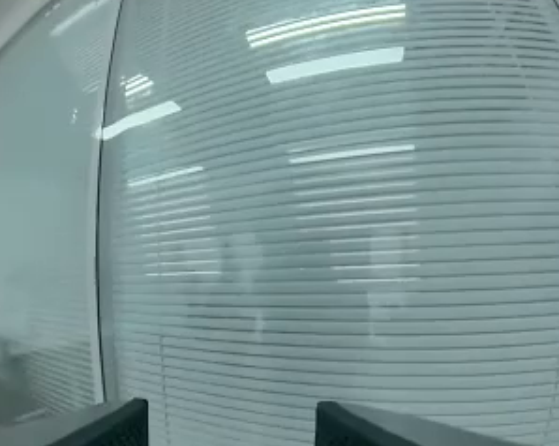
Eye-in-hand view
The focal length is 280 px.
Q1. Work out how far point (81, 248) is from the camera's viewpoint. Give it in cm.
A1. approx. 54.1 cm

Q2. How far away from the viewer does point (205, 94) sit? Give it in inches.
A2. approx. 19.8 in

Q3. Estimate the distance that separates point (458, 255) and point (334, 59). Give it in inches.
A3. approx. 14.2 in

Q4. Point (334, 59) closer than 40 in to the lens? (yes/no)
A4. yes

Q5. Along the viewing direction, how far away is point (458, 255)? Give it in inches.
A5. approx. 14.7 in

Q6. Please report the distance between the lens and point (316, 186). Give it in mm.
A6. approx. 435 mm

